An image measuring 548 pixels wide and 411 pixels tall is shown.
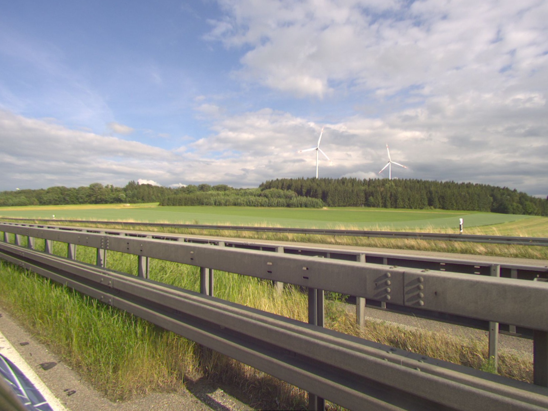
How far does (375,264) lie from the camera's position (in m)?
10.6

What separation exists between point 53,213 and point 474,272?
57.3 metres

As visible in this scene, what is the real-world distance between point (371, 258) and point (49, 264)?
31.3 ft

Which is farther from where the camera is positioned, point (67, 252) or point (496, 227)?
point (496, 227)

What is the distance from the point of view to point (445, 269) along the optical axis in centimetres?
953

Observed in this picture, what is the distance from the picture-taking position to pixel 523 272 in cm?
885

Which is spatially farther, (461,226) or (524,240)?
(461,226)

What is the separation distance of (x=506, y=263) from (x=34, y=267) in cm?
1217

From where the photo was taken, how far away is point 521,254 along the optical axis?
12.4 metres

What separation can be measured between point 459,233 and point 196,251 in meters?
13.0

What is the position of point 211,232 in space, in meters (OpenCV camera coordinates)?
(-4.72, 1.99, 26.25)

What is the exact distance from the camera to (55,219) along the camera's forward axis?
51.6m

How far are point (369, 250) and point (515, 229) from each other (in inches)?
219

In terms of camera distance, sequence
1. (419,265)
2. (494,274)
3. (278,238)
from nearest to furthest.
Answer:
(494,274), (419,265), (278,238)

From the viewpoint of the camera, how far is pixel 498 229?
1410cm

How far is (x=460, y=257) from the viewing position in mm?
12246

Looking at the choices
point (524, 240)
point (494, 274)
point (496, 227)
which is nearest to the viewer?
point (494, 274)

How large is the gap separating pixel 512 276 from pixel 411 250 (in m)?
6.44

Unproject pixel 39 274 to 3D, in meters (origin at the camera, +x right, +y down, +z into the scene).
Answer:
(-3.95, 1.12, 5.88)

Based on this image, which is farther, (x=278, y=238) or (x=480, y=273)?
(x=278, y=238)

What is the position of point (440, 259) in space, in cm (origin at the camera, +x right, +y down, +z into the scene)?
(566, 178, 1147)

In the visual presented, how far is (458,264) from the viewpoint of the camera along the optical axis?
33.7ft

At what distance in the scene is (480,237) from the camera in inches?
535
